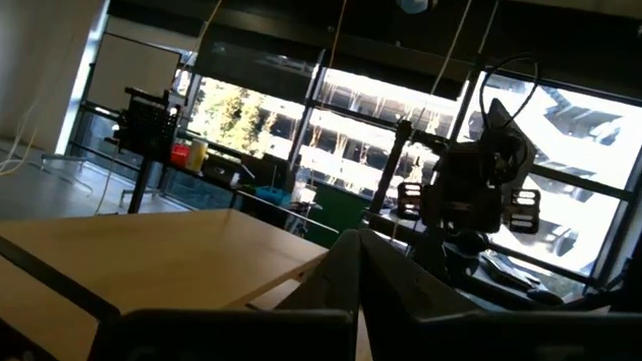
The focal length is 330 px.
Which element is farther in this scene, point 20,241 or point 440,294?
point 20,241

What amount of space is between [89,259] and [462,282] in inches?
44.16

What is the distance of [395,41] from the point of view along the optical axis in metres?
3.11

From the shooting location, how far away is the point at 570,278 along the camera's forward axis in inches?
112.15

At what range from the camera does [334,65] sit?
3.29 meters

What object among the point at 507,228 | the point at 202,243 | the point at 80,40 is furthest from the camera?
the point at 80,40

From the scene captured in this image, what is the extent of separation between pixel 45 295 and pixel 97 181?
365.9cm

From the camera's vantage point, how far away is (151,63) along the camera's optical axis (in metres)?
3.34

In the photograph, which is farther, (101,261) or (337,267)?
(101,261)

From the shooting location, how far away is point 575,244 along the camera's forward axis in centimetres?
281.8

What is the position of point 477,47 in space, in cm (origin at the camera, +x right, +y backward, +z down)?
(141.0, -293.7, -119.9)

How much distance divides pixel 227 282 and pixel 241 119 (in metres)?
3.34

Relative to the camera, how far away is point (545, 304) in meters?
1.04

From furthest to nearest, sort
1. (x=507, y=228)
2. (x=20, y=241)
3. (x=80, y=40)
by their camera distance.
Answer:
1. (x=80, y=40)
2. (x=507, y=228)
3. (x=20, y=241)

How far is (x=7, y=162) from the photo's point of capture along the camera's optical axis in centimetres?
287.5

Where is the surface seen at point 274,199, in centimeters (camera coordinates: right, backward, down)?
(-32.0, -226.6, 13.3)

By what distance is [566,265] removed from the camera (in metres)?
2.83

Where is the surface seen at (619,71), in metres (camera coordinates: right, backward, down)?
(2.380, -2.582, -0.869)

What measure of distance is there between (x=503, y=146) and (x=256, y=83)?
3.23 m

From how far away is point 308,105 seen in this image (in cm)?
335.8

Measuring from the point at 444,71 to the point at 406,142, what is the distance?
207.3 centimetres

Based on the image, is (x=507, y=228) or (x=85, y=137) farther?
(x=85, y=137)

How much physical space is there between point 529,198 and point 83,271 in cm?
46.3
